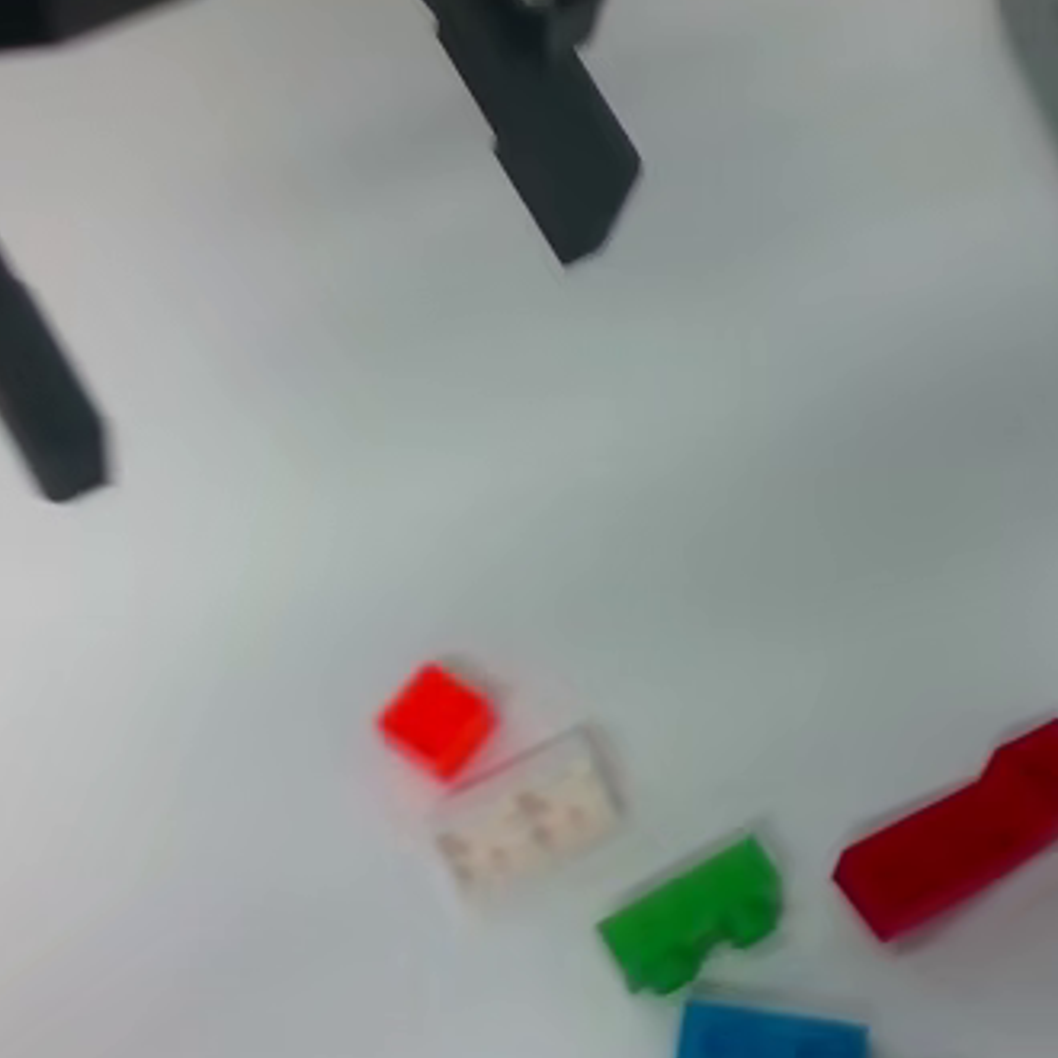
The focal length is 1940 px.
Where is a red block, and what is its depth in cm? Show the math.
Pixel: (1043, 783)
Edges: (949, 792), (1002, 872)
Span in the image = √((1002 − 949)² + (872 − 792)²) = 96 px
Physical span ≈ 1.6 cm
Distance from the camera = focal length × physical span / span in the image = 1940 × 1.6 / 96 = 32.3 cm
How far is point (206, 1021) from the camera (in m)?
0.34
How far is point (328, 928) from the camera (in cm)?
34.9
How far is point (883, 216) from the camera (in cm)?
41.0
